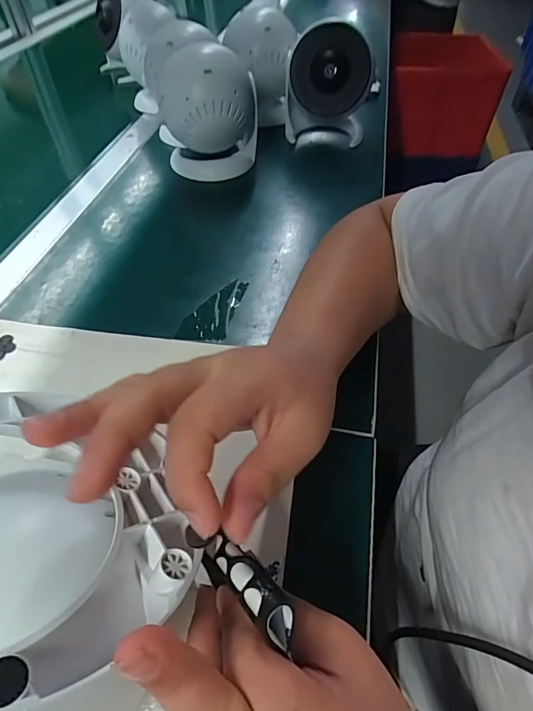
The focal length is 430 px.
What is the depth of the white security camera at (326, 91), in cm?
59.5
